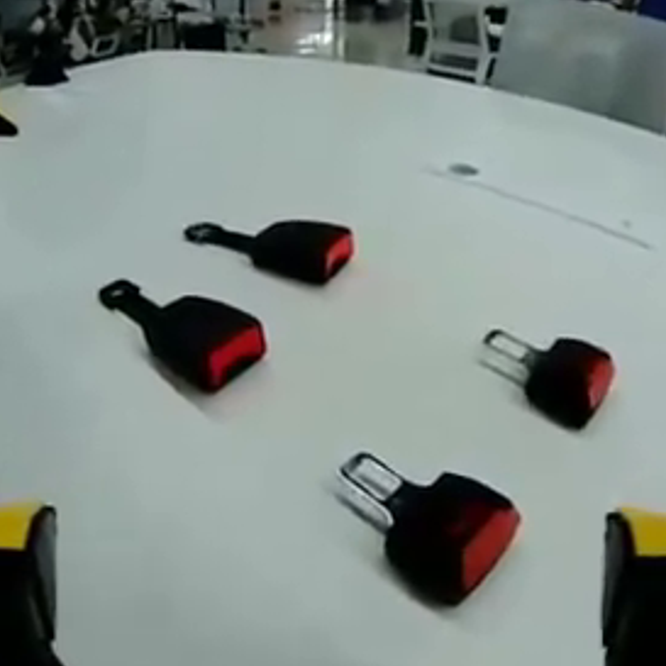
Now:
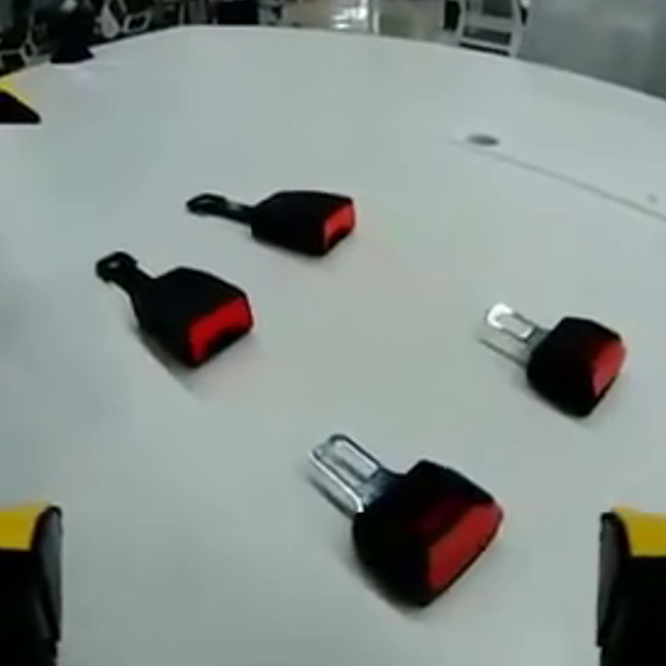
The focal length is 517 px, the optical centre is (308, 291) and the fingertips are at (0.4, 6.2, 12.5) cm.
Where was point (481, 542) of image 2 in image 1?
[502, 545]
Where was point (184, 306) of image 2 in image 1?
[202, 334]
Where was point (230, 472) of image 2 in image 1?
[257, 491]
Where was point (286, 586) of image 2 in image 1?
[315, 596]
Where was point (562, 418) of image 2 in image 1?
[559, 431]
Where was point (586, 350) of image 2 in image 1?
[581, 367]
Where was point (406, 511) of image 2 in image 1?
[435, 518]
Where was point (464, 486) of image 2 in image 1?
[487, 494]
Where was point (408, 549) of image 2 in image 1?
[441, 553]
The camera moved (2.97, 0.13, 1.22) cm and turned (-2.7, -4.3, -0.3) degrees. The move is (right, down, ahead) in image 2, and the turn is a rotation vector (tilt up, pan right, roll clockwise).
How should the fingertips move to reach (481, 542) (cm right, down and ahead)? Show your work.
Match in image 1: (502, 545)
Lens distortion: too large to triangulate
Depth ≈ 18.0 cm
Right of the camera ≈ 6.9 cm
Down from the camera ≈ 10.0 cm
Offset = (right, down, depth) - fingertips = (6.9, 10.0, 18.0) - (0.4, 6.2, 12.5) = (6.5, 3.8, 5.5) cm
If I closed now, would that point be between the fingertips? no
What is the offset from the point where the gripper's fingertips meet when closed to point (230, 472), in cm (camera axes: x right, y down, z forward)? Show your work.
Match in image 1: (257, 491)
Lens distortion: small
Corrected for the turn = (257, 491) rotated by (2.7, 4.3, 0.3) degrees = (296, 462)
Disparity in x = 296 - 230 = 66 px
Pixels from centre = 296 - 308 = -12 px
Depth = (focal length * move right - pixels from centre * move ahead) / disparity = (517 * 2.97 - (-12) * 1.22) / 66 = (1535.49 - (-14.64)) / 66 = 1550.13 / 66 = 23.5 cm
Right of the camera ≈ -3.7 cm
Down from the camera ≈ 8.7 cm
Offset = (right, down, depth) - fingertips = (-3.7, 8.7, 23.5) - (0.4, 6.2, 12.5) = (-4.1, 2.5, 11.0) cm
If I closed now, would that point be between the fingertips? no
